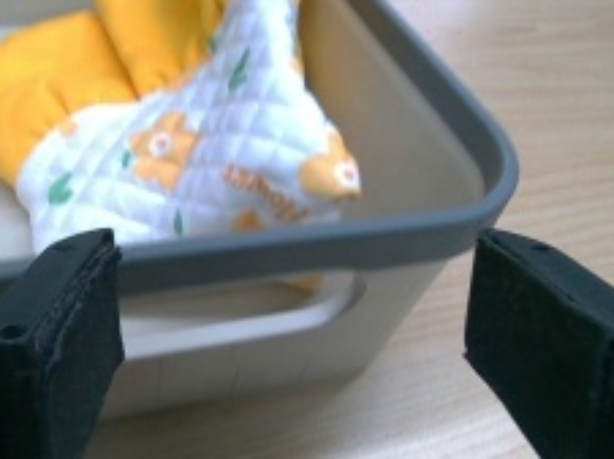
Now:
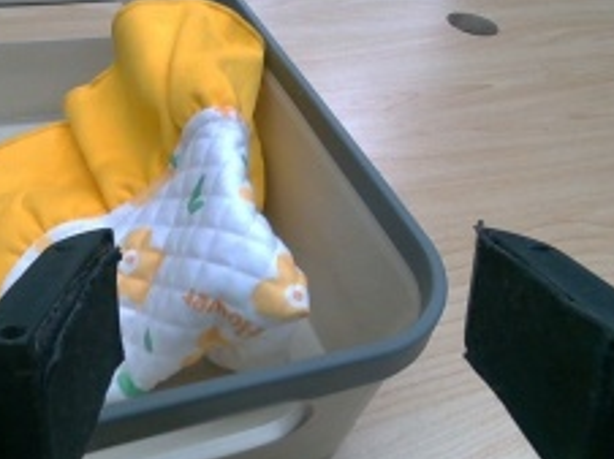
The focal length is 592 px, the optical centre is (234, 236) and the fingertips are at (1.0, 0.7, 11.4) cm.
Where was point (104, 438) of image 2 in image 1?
[136, 283]
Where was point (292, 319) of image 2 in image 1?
[340, 200]
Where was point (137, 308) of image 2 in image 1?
[167, 193]
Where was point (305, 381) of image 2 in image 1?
[359, 245]
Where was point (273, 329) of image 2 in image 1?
[318, 213]
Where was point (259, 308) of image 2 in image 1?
[305, 186]
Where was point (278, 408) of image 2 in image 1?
[326, 280]
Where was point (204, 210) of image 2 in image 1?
[248, 84]
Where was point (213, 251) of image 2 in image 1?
[256, 124]
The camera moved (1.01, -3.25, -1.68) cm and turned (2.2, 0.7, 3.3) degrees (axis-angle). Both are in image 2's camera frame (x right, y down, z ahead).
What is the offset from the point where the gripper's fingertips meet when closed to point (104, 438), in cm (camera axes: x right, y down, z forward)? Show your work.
Same point in image 1: (136, 283)
Lens distortion: small
With the camera's turn undone = (136, 283) rotated by (-2.2, -0.7, -3.3) degrees = (132, 312)
Disparity in y = 312 - 438 = -126 px
Pixels from centre = 312 - 236 = 76 px
Depth = (focal length * move down - pixels from centre * move ahead) / disparity = (592 * (-3.25) - 76 * (-1.68)) / (-126) = (-1924 - (-127.68)) / (-126) = -1796.32 / (-126) = 14.3 cm
Right of the camera = (x - centre x) * depth / focal length = (104 - 234) * 14.3 / 592 = -3.1 cm
Down from the camera = (y - centre y) * depth / focal length = (438 - 236) * 14.3 / 592 = 4.9 cm
From the fingertips = (right, down, depth) - fingertips = (-3.1, 4.9, 14.3) - (1.0, 0.7, 11.4) = (-4.1, 4.2, 2.9) cm
Between the fingers? no
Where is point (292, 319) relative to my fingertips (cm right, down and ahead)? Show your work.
Same point in image 1: (340, 200)
Lens distortion: small
With the camera's turn undone = (340, 200) rotated by (-2.2, -0.7, -3.3) degrees = (331, 217)
Disparity in y = 217 - 319 = -102 px
Pixels from centre = 217 - 236 = -19 px
Depth = (focal length * move down - pixels from centre * move ahead) / disparity = (592 * (-3.25) - (-19) * (-1.68)) / (-102) = (-1924 - 31.92) / (-102) = -1955.92 / (-102) = 19.2 cm
Right of the camera = (x - centre x) * depth / focal length = (292 - 234) * 19.2 / 592 = 1.9 cm
Down from the camera = (y - centre y) * depth / focal length = (319 - 236) * 19.2 / 592 = 2.7 cm
From the fingertips = (right, down, depth) - fingertips = (1.9, 2.7, 19.2) - (1.0, 0.7, 11.4) = (0.9, 2.0, 7.8) cm
Between the fingers? no
